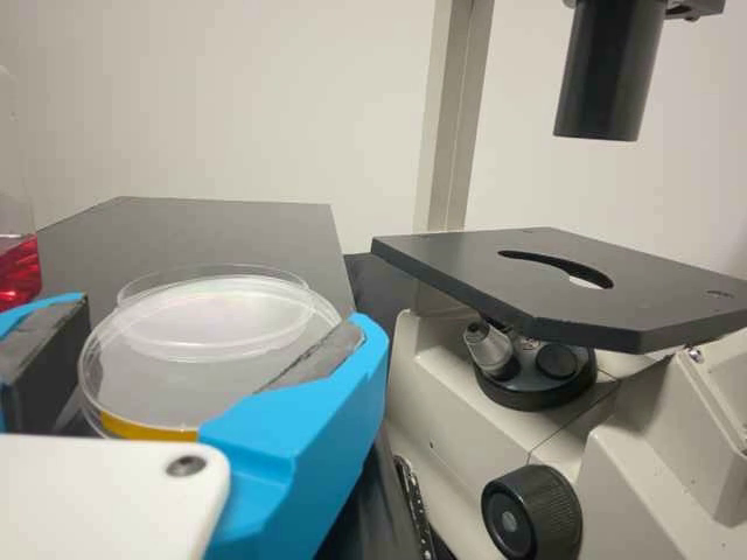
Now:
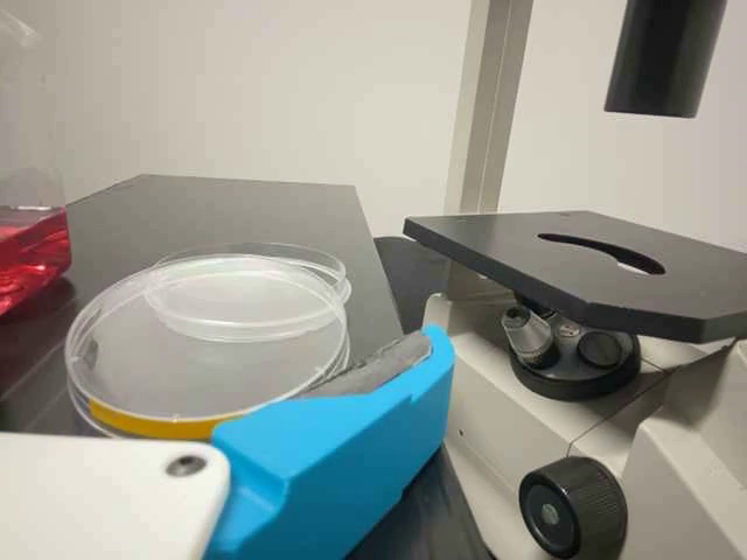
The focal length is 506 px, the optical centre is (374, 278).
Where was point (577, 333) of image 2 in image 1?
[536, 345]
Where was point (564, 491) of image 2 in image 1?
[520, 498]
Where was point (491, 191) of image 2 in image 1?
[457, 210]
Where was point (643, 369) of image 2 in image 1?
[599, 378]
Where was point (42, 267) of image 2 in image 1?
[13, 293]
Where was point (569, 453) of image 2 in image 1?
[528, 461]
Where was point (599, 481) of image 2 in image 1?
[554, 487]
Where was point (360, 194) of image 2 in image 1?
[334, 212]
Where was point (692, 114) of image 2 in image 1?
[635, 138]
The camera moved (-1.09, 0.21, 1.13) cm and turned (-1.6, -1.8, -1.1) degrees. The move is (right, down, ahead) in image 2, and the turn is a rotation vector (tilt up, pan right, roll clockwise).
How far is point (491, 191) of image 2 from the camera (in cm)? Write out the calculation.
In image 1: (457, 210)
Lens distortion: small
Without the rotation = (457, 210) rotated by (1.6, 1.8, 1.1) degrees = (475, 197)
Shift in x = 475 - 491 = -16 px
Pixels from centre = 475 - 374 = 101 px
Depth = (focal length * move right - pixels from centre * move ahead) / shift = (506 * (-1.09) - 101 * 1.13) / (-16) = (-551.54 - 114.13) / (-16) = -665.67 / (-16) = 41.6 cm
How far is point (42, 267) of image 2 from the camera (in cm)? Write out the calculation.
In image 1: (13, 293)
Lens distortion: small
Without the rotation = (13, 293) rotated by (1.6, 1.8, 1.1) degrees = (36, 272)
Shift in x = 36 - 42 = -6 px, too small to triangulate
Depth by eye: about 24.6 cm
